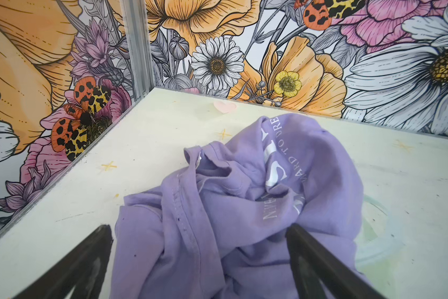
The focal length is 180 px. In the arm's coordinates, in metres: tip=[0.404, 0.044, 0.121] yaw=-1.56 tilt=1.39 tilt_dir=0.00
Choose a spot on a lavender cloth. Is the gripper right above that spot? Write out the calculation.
Lavender cloth: pixel (201, 229)
Spot straight below the gripper: (195, 271)
Offset right in the picture ≈ 0.003 m
Offset up in the picture ≈ 0.022 m
Picture right, in the arm's axes = (cos(yaw), sin(yaw)) = (cos(-1.56), sin(-1.56)) = (0.011, -1.000)
Picture up, in the arm's axes = (-sin(yaw), cos(yaw)) = (1.000, 0.011)
Move = offset right × picture right + offset up × picture up = 0.003 × (0.011, -1.000) + 0.022 × (1.000, 0.011) = (0.022, -0.003) m
New position = tip + move = (0.404, 0.044) + (0.022, -0.003) = (0.426, 0.041) m
Distance to move = √(0.022² + (-0.003)²) = 0.022 m
Lined up (within 0.02 m)? 0.022 ≥ 0.02, so no
